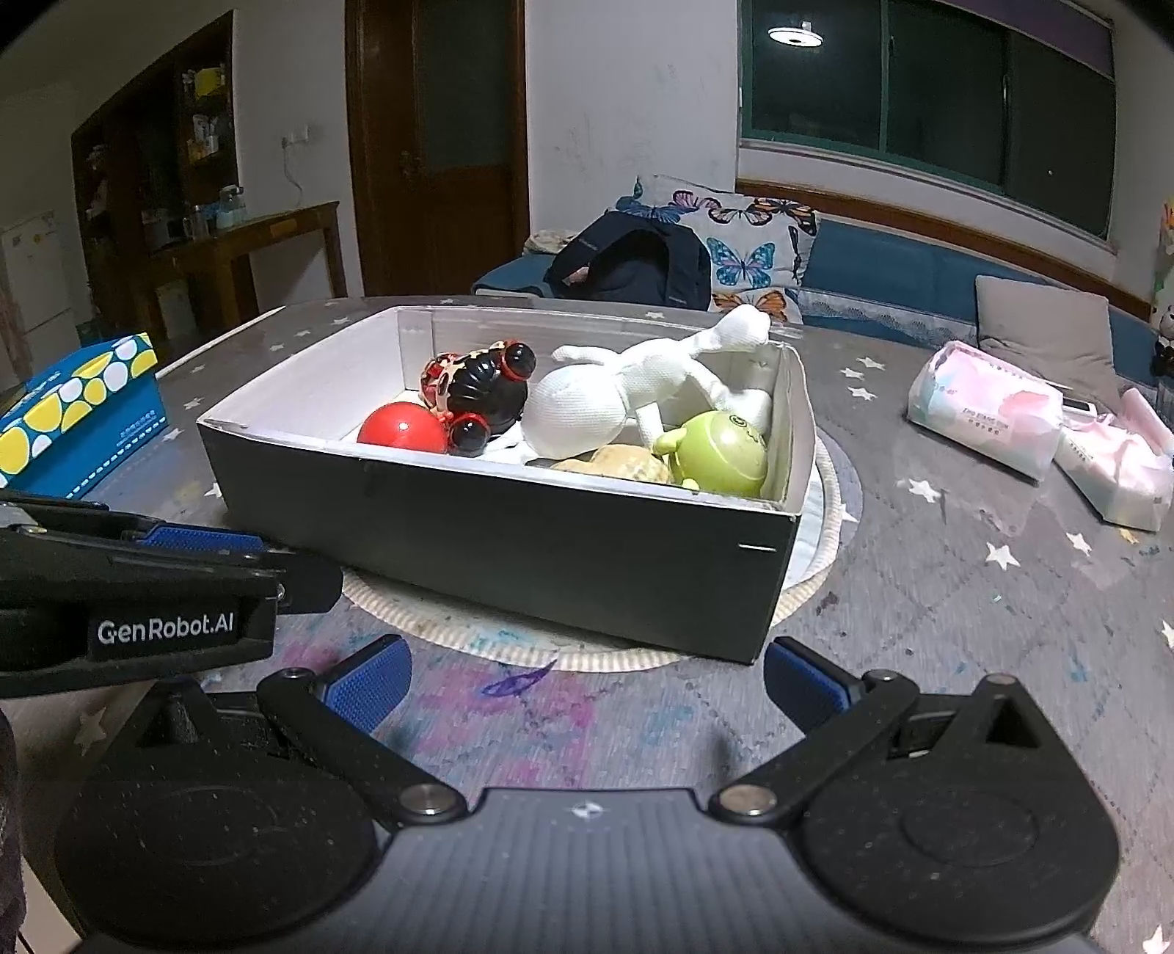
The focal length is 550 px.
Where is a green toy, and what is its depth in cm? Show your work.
Position in the image: (719, 455)
Edge pixels: (655, 441), (766, 460)
Span in pixels = √((766 - 655)² + (460 - 441)²) = 113 px
True span ≈ 5.2 cm
Distance = focal length · true span / span in pixels = 550 · 5.2 / 113 = 25.3 cm
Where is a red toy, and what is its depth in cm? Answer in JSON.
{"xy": [405, 425], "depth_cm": 25.7}
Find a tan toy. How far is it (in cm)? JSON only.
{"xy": [621, 461], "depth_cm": 23.8}
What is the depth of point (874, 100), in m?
1.676
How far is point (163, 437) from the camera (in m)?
0.365
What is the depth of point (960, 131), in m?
1.606
